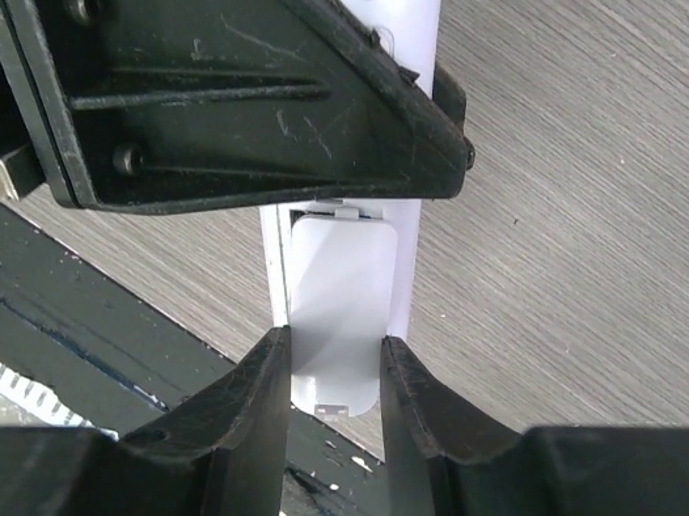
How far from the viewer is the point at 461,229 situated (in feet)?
0.946

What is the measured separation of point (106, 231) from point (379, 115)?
0.260m

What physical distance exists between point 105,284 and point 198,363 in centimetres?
7.7

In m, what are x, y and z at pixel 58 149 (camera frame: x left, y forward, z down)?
(0.055, 0.099, -0.021)

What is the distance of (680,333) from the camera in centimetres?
28.9

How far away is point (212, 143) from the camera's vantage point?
11.1 cm

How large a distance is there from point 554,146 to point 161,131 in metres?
0.221

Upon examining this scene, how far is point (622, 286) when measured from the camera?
11.25 inches

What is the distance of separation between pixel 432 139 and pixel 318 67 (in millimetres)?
27

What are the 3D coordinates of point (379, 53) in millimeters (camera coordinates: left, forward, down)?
(-7, 101, -40)

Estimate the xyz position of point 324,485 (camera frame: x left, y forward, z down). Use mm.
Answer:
(14, 345, 156)

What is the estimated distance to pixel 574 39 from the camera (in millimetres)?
257

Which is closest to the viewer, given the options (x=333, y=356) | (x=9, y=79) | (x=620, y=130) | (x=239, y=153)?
(x=9, y=79)

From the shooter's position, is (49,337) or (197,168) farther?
(49,337)

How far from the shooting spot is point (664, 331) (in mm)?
290

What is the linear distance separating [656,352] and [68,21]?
1.055ft

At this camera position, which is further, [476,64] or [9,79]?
[476,64]

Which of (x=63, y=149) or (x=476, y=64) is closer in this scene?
(x=63, y=149)

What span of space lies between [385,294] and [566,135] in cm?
18.3

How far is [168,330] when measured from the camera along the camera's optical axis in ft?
1.075

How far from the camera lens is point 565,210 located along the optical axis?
0.279m

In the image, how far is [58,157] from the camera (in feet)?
0.325

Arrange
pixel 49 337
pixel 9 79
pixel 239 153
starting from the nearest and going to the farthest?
pixel 9 79 → pixel 239 153 → pixel 49 337
